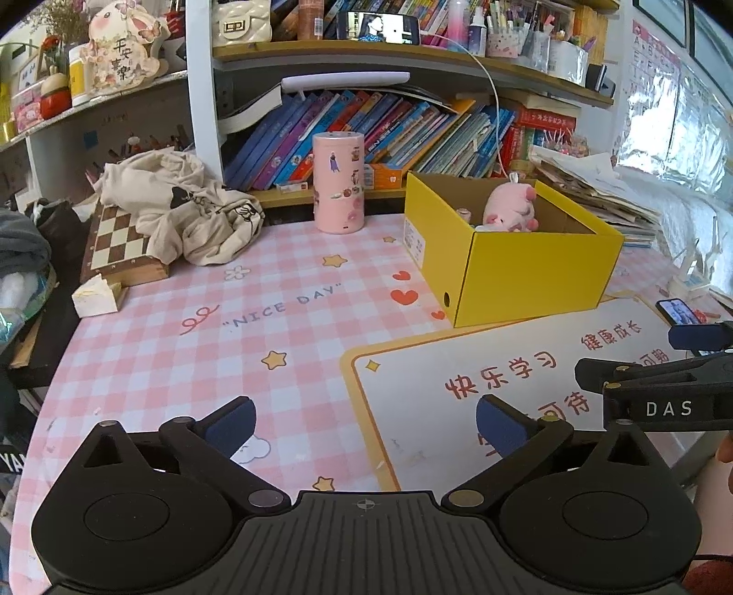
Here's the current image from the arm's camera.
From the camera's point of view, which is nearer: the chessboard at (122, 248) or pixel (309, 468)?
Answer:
Pixel (309, 468)
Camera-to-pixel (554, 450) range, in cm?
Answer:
7.3 cm
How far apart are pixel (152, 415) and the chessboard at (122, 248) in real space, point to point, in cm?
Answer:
29.4 cm
